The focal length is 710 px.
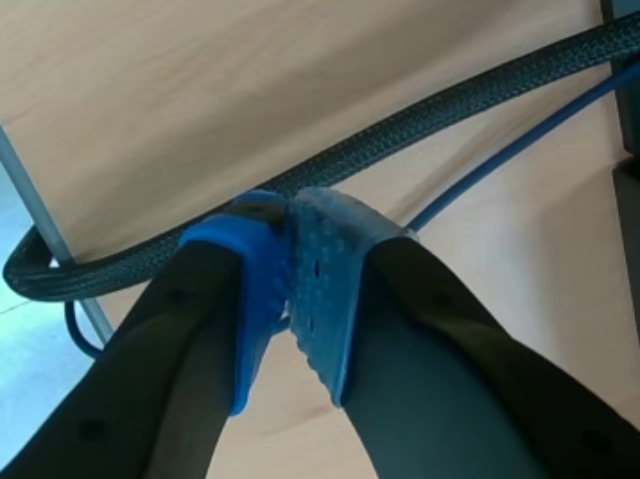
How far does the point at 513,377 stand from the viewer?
7.8 cm

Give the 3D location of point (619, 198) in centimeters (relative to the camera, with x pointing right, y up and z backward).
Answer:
(13.1, 1.9, -33.1)

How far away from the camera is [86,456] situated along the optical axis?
6.3 centimetres

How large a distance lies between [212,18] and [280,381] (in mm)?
173

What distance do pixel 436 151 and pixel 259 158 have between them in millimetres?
76

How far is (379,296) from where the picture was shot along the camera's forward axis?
100 mm

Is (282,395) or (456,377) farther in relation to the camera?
(282,395)

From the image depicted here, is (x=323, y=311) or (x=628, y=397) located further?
(x=628, y=397)

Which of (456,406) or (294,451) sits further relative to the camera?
(294,451)

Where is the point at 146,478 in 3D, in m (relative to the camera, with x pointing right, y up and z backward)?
(-0.016, -0.021, -0.063)

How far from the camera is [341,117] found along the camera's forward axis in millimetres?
288

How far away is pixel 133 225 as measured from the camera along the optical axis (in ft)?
0.943

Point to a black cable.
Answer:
(504, 85)

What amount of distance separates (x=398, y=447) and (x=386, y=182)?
0.709 feet

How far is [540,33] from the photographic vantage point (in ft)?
0.956

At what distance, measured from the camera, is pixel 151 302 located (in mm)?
90

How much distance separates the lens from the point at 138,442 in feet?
0.216
